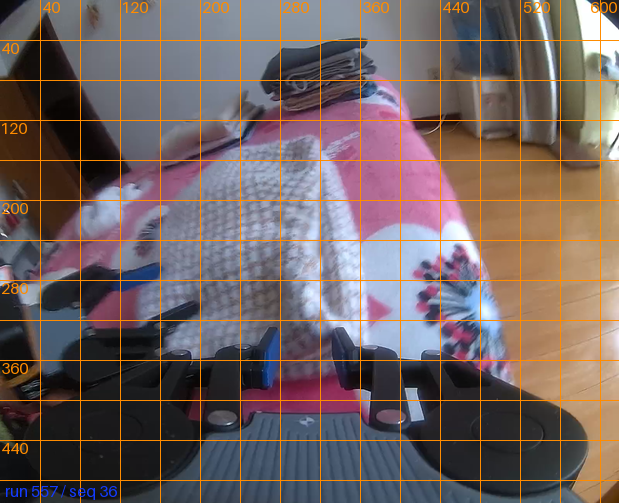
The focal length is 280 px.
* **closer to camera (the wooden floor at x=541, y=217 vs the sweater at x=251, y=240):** sweater
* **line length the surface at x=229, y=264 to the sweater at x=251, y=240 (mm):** 30
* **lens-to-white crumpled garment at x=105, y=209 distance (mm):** 651
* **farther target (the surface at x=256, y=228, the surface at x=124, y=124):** surface at x=124, y=124
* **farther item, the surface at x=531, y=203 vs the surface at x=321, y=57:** surface at x=531, y=203
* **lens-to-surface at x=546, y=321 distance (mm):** 551
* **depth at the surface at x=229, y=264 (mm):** 248
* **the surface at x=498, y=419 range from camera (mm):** 47
